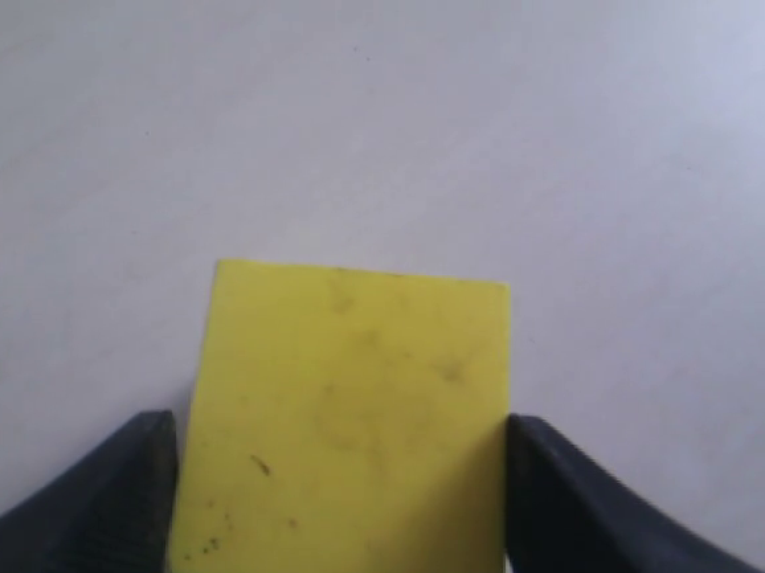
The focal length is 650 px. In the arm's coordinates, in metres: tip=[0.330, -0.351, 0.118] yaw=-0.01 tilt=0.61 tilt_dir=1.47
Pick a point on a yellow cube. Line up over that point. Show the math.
Yellow cube: pixel (343, 475)
Going straight down, the gripper lands at: (348, 461)
Offset right in the picture: about -0.002 m
Offset up in the picture: about -0.003 m
Picture right, in the arm's axes = (cos(yaw), sin(yaw)) = (cos(-0.01), sin(-0.01)) = (1.000, -0.010)
Picture up, in the arm's axes = (-sin(yaw), cos(yaw)) = (0.010, 1.000)
Move = offset right * picture right + offset up * picture up = -0.002 * (1.000, -0.010) + (-0.003) * (0.010, 1.000) = (-0.002, -0.003) m
Goal = tip + move = (0.330, -0.351) + (-0.002, -0.003) = (0.328, -0.354) m
Length of the move = sqrt((-0.002)^2 + (-0.003)^2) = 0.004 m
Lined up before the move (within 0.02 m)? 0.004 < 0.02, so yes
